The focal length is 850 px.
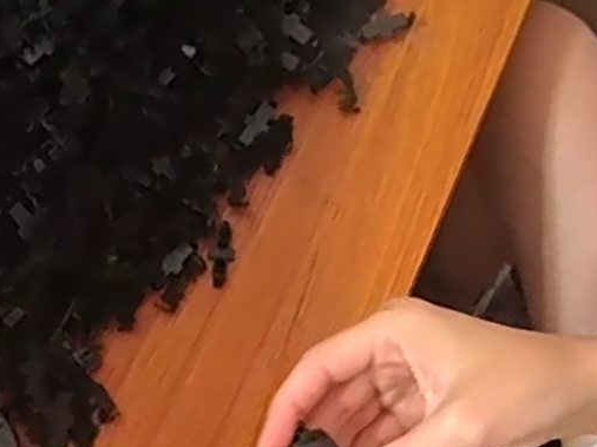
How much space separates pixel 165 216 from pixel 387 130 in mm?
132

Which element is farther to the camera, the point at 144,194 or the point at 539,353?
the point at 144,194

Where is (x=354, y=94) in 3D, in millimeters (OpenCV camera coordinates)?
(31, -72, 478)

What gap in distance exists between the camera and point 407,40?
0.494 meters

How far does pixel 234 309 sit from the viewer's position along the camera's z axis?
44.6 centimetres

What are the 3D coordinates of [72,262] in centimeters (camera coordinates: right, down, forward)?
(-11.5, 2.0, 42.7)

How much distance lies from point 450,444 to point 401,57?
0.854 feet

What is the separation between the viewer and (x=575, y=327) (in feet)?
1.873

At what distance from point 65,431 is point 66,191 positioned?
4.77 inches

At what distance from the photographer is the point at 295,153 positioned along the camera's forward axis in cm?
47.4

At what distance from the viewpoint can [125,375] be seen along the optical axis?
436 mm

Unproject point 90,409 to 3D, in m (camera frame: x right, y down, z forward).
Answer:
(-0.106, 0.095, 0.427)

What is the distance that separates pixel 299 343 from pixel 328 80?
148 mm

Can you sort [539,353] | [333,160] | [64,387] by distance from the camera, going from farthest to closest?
[333,160]
[64,387]
[539,353]

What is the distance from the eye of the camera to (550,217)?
0.552 metres

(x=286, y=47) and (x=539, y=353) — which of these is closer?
(x=539, y=353)

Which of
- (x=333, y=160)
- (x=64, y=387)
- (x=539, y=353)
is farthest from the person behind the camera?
(x=333, y=160)

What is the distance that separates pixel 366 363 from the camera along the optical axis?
0.325m

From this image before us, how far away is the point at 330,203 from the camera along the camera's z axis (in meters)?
0.462

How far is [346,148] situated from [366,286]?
0.260 feet

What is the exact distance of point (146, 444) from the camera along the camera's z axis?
0.426m

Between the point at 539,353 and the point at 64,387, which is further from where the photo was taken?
the point at 64,387

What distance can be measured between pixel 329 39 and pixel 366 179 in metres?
0.081
